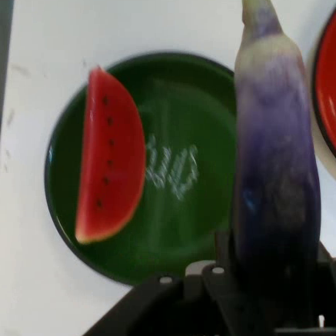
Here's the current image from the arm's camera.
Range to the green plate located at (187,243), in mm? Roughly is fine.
approx. 427 mm

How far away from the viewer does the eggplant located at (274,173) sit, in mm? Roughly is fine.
approx. 132 mm

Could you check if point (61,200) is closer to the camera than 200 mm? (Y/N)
N

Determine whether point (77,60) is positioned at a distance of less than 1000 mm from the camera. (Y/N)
Y

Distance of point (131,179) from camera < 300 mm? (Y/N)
N

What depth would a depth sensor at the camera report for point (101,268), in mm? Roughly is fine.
approx. 436 mm

